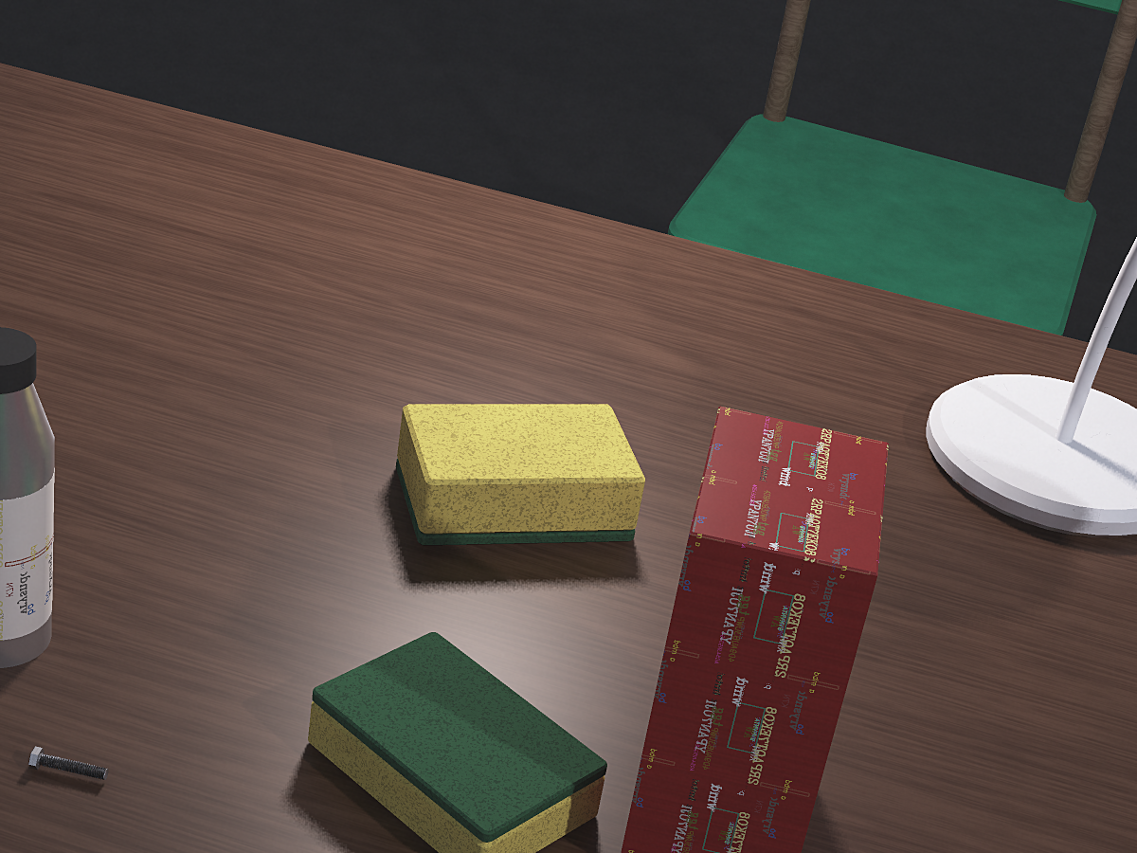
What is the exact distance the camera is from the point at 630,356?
1166mm

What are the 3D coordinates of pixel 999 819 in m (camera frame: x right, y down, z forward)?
(0.184, 0.168, 0.869)

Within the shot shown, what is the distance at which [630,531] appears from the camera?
1.004 metres

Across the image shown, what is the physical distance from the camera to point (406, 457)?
100.6 centimetres

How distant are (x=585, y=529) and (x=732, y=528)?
0.270 meters

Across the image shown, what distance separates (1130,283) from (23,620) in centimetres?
57.9

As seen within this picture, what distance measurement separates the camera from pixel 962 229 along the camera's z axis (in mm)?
2330

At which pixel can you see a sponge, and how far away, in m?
[456,751], 0.812 m

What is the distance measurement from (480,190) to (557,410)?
1.097ft

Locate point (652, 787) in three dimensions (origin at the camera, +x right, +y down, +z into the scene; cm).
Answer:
(3.2, 13.9, 78.5)

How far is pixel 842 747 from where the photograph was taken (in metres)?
0.895

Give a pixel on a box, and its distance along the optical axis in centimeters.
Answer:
(760, 638), 74.2 centimeters

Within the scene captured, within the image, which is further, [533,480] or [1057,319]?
[1057,319]

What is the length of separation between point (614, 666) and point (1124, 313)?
8.281 ft

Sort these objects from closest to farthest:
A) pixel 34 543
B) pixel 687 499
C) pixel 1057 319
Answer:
pixel 34 543 < pixel 687 499 < pixel 1057 319

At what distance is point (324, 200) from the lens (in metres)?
1.280

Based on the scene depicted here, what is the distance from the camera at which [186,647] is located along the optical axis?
2.913ft

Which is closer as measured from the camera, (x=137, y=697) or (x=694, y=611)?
(x=694, y=611)

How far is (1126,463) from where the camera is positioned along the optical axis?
110.8cm
